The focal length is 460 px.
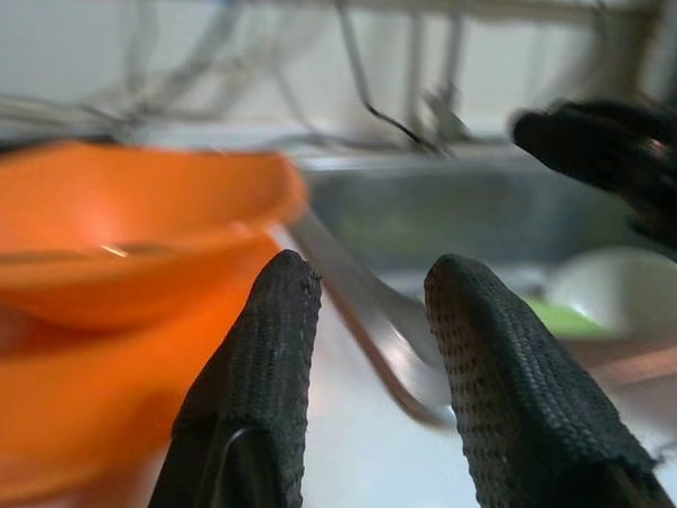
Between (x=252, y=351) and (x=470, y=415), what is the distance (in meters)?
0.038

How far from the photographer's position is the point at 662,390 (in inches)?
8.24

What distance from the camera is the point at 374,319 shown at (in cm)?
24.6

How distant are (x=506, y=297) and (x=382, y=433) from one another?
117 millimetres

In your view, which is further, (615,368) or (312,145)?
(312,145)

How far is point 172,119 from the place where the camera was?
1.818ft

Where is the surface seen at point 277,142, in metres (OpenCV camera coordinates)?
(-0.081, -0.146, 0.597)

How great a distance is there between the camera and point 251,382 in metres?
0.062

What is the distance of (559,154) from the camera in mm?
219

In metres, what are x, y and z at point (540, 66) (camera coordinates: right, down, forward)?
(0.311, -0.288, 0.686)

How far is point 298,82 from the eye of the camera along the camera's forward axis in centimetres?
58.7

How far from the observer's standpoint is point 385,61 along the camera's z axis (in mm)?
605

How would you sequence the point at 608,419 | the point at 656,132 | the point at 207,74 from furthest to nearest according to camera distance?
the point at 207,74 → the point at 656,132 → the point at 608,419

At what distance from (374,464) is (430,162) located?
1.599 ft

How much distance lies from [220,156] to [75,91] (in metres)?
0.307

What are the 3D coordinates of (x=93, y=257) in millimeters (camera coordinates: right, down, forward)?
(-84, 1, 154)

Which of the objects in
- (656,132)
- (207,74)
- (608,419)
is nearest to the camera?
(608,419)

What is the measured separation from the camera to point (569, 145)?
0.215 m

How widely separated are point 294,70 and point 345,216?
0.208 metres

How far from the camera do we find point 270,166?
11.26 inches

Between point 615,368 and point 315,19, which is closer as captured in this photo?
point 615,368

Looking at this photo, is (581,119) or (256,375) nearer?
(256,375)

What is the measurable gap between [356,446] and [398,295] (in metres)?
0.118
